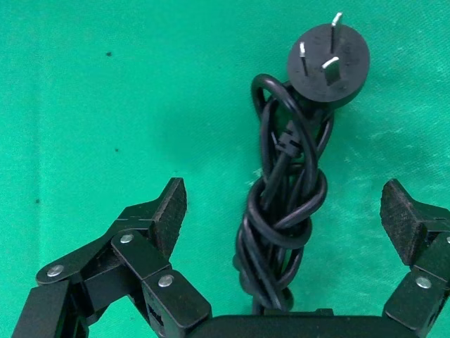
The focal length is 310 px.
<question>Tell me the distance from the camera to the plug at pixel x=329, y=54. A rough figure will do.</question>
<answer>Roughly 14 cm.</answer>
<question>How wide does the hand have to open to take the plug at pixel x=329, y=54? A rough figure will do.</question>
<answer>Approximately 4 cm.</answer>
